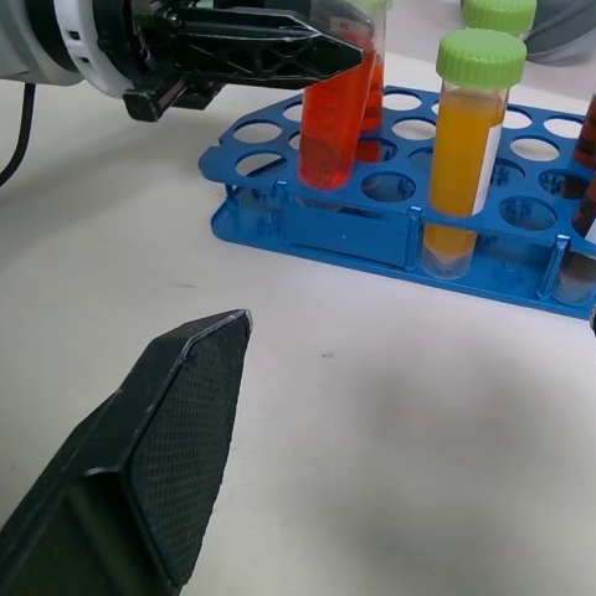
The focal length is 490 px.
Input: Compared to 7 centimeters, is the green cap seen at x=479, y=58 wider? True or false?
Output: False
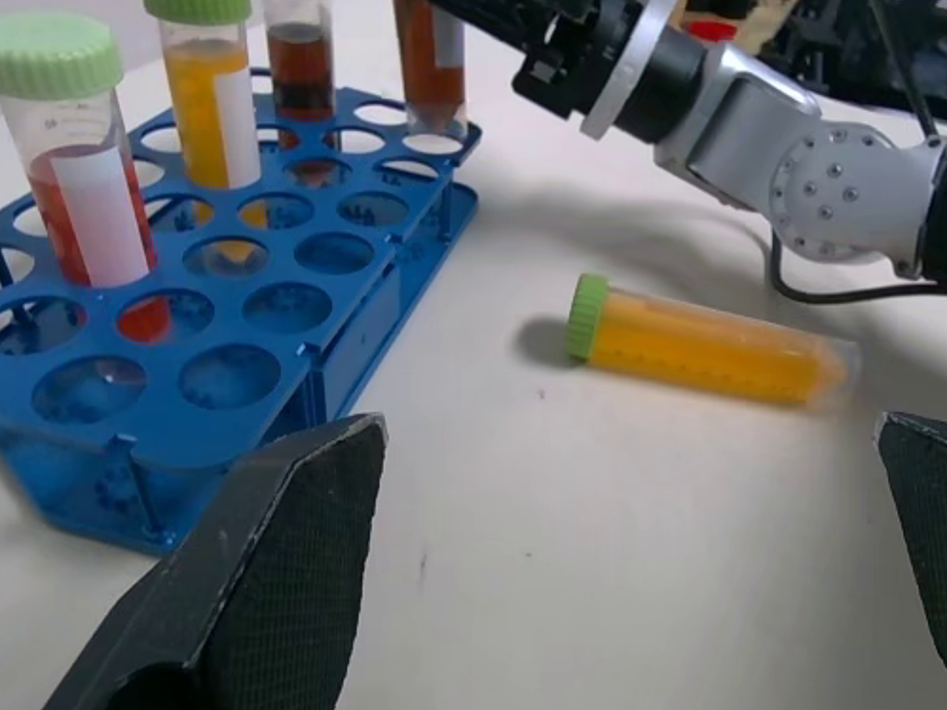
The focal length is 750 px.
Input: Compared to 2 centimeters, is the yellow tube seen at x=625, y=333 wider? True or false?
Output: True
